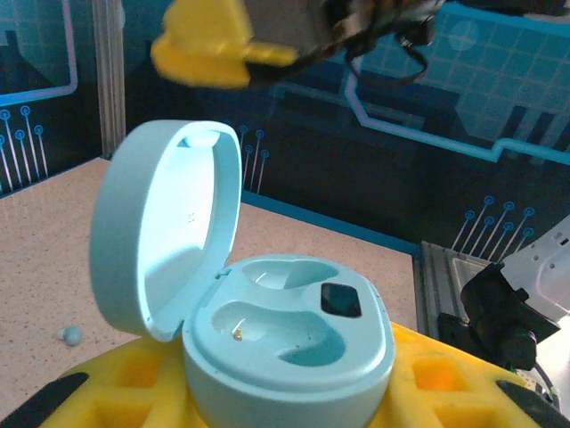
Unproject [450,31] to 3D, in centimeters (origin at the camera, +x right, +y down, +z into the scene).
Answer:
(26.5, -29.2, 55.1)

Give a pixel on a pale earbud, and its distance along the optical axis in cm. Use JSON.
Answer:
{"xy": [70, 336], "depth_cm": 37.4}

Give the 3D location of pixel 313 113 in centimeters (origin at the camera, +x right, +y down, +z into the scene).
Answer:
(5.6, -19.2, 66.7)

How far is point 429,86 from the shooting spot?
23.36 inches

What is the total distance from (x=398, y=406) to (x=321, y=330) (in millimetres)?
19

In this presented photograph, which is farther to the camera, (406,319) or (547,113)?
(547,113)

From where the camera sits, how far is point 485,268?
0.403 metres

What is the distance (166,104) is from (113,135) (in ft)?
0.514

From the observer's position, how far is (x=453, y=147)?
623 millimetres

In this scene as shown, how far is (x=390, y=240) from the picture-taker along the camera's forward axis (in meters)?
0.720

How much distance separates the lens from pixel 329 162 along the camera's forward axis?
700 mm

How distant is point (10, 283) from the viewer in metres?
0.432

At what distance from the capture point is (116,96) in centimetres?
75.2

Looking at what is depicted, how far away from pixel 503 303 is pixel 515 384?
350 millimetres

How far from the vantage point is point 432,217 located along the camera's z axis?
2.255ft

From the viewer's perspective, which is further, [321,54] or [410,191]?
[410,191]

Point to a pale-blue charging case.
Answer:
(285, 358)

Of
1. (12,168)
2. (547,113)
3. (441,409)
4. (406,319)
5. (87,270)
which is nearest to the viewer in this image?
(441,409)

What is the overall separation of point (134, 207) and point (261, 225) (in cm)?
59.5
